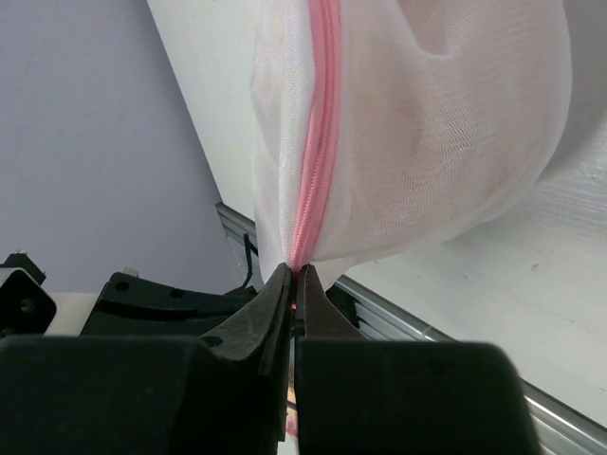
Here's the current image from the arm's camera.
* **distant one of the surface at [83, 120], the surface at [370, 127]:** surface at [83, 120]
* **depth at the surface at [300, 74] (cm):** 11.9
* **which farther the surface at [100, 299] vs the surface at [133, 365]:** surface at [100, 299]
* **camera-to-surface at [19, 26] distance (cm):** 49.5
